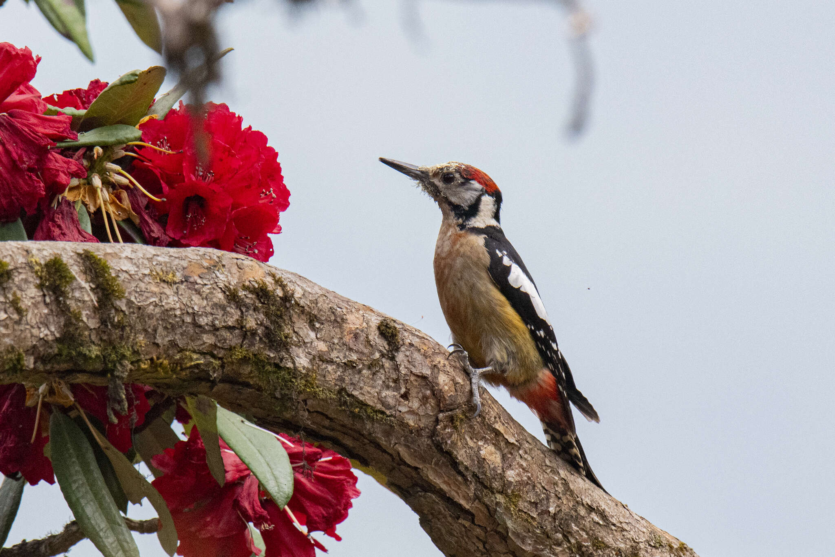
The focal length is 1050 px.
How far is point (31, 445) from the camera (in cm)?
40.4
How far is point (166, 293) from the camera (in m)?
0.40
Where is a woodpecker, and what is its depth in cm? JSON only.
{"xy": [498, 305], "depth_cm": 59.1}
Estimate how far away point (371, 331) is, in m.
0.45
